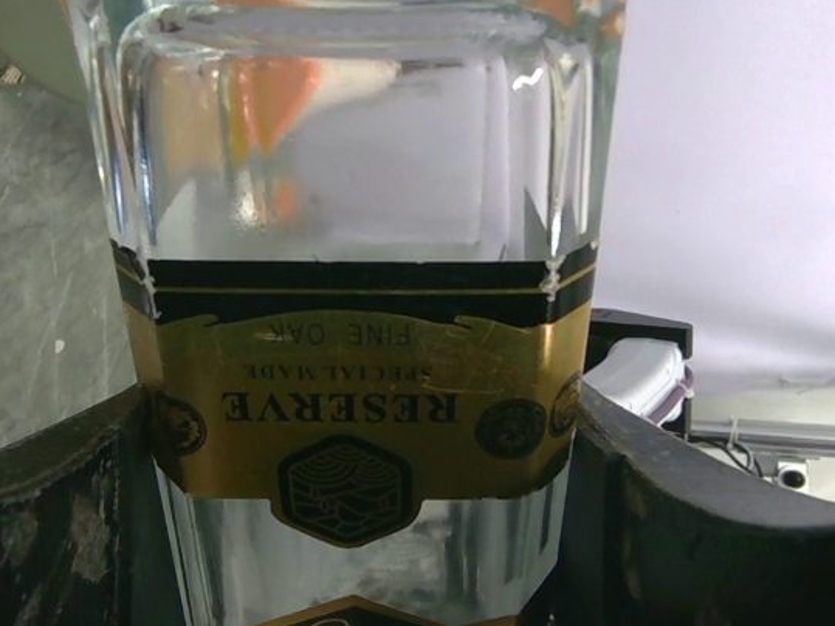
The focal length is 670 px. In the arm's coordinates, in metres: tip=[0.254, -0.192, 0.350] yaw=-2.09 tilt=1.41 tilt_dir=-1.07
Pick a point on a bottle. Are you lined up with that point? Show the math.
Bottle: at (350, 48)
Going straight down, the gripper lands: left of the picture
Offset right in the picture ~ -0.068 m, ignoring height (the point only appears right of the landing spot because of the viewpoint)
Offset up in the picture ~ 0.037 m
Picture right, in the arm's axes = (cos(yaw), sin(yaw)) = (cos(-2.09), sin(-2.09)) = (-0.496, -0.868)
Picture up, in the arm's axes = (-sin(yaw), cos(yaw)) = (0.868, -0.496)
Move = offset right * picture right + offset up * picture up = -0.068 * (-0.496, -0.868) + 0.037 * (0.868, -0.496) = (0.066, 0.041) m
New position = tip + move = (0.254, -0.192) + (0.066, 0.041) = (0.320, -0.151) m
Distance to move = sqrt(0.066**2 + 0.041**2) = 0.078 m
Lined up (within 0.02 m)? 0.078 >= 0.02, so no
